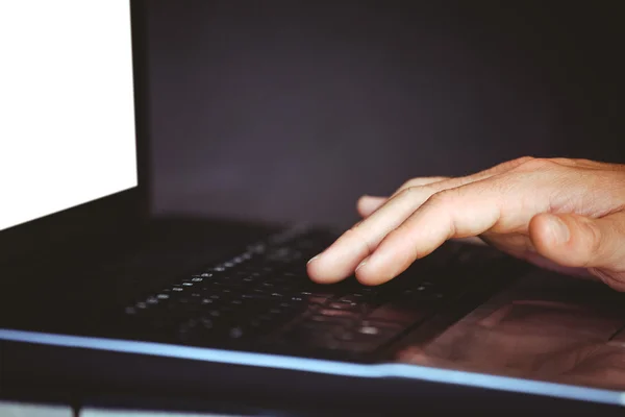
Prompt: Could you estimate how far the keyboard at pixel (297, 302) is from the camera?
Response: 543 mm or so.

